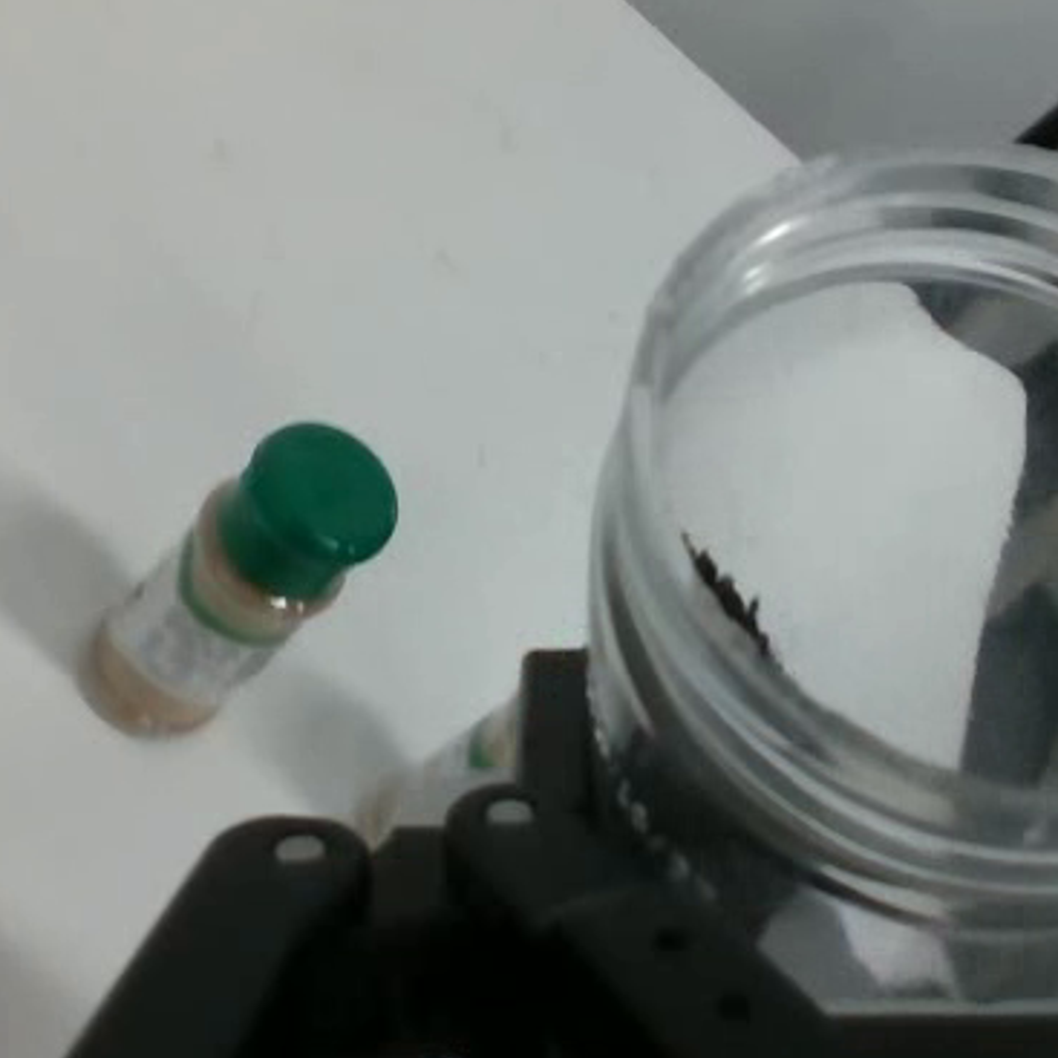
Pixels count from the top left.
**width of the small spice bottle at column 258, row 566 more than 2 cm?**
Yes

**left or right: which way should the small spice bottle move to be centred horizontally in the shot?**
Right

